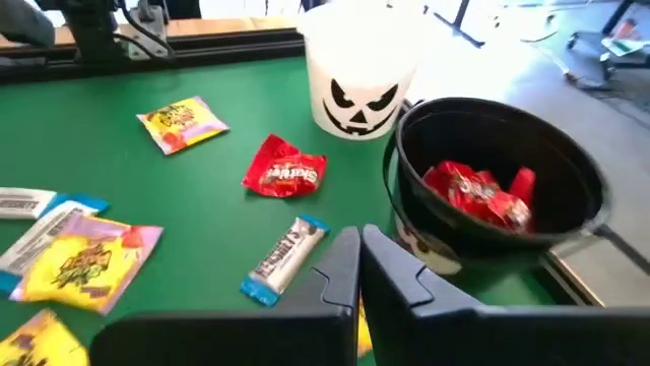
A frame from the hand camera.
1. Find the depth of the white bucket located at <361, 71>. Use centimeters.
Its depth is about 33.7 cm.
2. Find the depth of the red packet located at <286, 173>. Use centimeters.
Its depth is about 34.5 cm.
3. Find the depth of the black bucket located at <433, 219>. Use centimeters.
Its depth is about 21.8 cm.
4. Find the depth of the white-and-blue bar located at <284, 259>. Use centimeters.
Its depth is about 28.4 cm.
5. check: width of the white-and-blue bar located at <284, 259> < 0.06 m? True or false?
true
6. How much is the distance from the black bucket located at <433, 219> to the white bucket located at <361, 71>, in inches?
Roughly 7.3 in.
